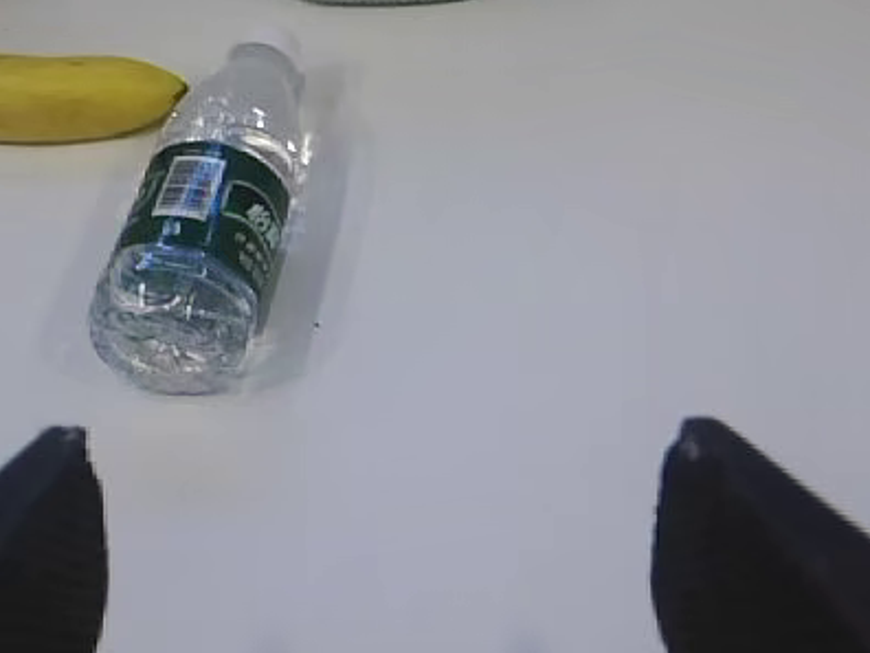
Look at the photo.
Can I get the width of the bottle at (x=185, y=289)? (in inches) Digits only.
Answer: 2.3
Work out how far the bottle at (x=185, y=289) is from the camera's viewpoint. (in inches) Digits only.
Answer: 15.3
